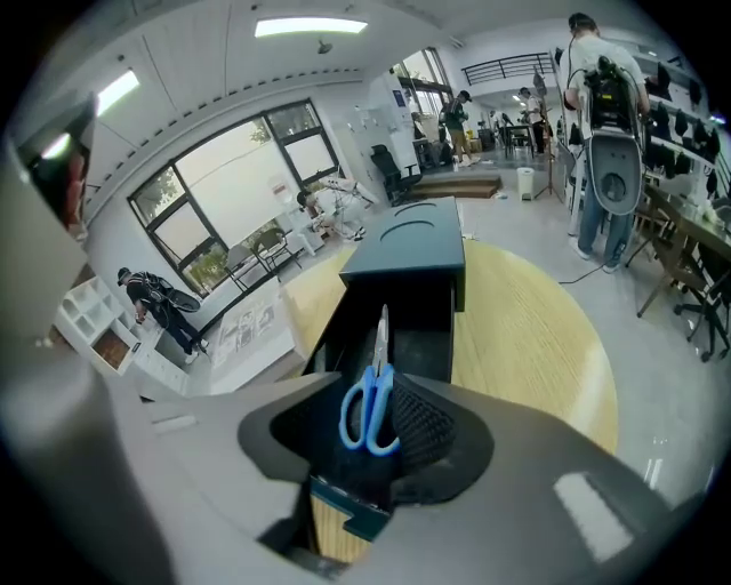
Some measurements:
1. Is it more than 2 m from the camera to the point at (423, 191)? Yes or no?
Yes
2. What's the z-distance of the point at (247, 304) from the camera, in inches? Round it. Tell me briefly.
From the lens, the point at (247, 304) is about 13 in away.
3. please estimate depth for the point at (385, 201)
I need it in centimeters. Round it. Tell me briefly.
The point at (385, 201) is at a depth of 293 cm.
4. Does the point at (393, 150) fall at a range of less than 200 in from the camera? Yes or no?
Yes
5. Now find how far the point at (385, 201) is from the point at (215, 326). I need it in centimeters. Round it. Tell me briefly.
The real-world distance between the point at (215, 326) and the point at (385, 201) is approximately 363 cm.
